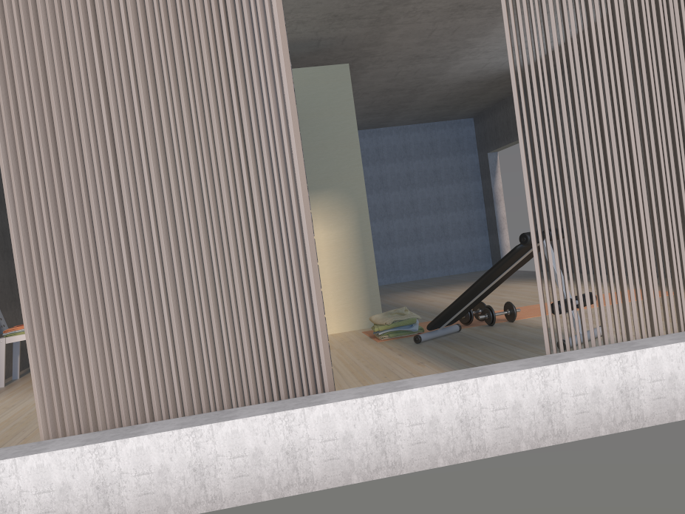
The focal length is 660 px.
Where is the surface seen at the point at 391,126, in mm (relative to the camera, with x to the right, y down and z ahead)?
(862, -2309, 11576)

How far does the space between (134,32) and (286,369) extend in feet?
4.67

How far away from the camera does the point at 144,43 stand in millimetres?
2511

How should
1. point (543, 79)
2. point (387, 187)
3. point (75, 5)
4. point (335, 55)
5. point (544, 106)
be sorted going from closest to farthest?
point (75, 5), point (544, 106), point (335, 55), point (543, 79), point (387, 187)

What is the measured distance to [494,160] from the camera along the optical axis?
11.5 m

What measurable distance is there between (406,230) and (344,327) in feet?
18.8

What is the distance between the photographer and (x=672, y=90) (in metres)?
2.88

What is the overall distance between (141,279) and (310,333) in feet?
2.25

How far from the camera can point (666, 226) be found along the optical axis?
288cm

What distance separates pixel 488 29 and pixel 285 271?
4914mm

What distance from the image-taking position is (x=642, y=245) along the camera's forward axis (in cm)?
285

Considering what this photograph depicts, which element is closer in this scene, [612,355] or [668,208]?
[612,355]

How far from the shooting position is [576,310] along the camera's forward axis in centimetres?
278

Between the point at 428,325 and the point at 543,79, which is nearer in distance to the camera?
the point at 428,325

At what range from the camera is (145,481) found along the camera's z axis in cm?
231

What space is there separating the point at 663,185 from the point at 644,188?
9 centimetres

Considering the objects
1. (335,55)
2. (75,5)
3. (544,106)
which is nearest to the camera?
(75,5)

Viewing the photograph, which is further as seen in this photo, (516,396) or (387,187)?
(387,187)

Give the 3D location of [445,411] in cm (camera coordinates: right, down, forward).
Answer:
(39, 59, 248)

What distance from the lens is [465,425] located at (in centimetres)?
249

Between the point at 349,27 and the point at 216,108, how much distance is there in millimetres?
3753

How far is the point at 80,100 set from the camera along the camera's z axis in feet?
8.14

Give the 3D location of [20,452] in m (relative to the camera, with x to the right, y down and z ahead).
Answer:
(-1.13, 0.69, 2.31)
